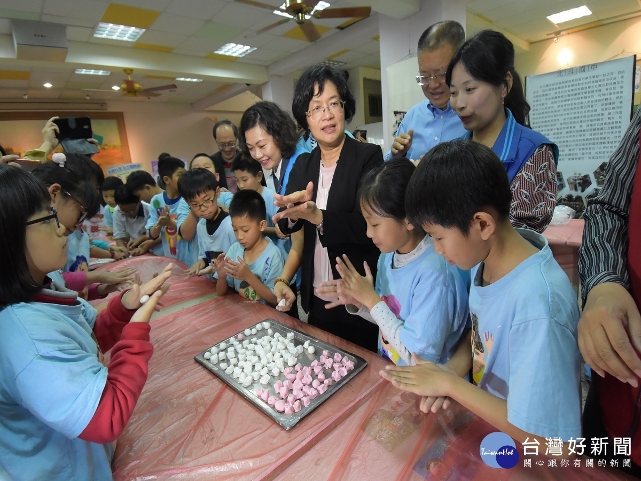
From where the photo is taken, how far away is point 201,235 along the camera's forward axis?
90.1 inches

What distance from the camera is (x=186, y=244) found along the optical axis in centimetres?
267

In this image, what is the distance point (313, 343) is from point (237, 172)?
1.40 m

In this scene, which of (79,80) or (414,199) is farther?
(79,80)

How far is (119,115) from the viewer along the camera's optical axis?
862 cm

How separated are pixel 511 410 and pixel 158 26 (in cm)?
590

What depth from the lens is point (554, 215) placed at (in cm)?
285

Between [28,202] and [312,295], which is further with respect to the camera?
[312,295]

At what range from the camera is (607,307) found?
57 cm

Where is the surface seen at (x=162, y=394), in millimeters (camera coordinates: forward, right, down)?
(1057, -492, 479)

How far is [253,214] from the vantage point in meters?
1.78

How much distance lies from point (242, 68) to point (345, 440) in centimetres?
748

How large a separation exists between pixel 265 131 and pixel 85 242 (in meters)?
1.50

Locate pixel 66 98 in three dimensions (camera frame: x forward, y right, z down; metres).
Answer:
(7.72, -5.77, -3.22)

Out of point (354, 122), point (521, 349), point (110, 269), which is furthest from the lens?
point (354, 122)

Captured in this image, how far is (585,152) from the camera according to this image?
298 cm

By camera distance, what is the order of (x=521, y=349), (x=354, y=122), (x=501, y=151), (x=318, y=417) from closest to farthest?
(x=521, y=349) → (x=318, y=417) → (x=501, y=151) → (x=354, y=122)

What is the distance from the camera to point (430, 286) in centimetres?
94

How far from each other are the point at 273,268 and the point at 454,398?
1169mm

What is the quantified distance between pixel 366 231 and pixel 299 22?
339cm

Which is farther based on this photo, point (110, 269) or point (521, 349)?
point (110, 269)

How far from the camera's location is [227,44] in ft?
18.9

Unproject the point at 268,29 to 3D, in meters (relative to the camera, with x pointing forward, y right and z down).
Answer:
(4.44, -0.67, -2.76)
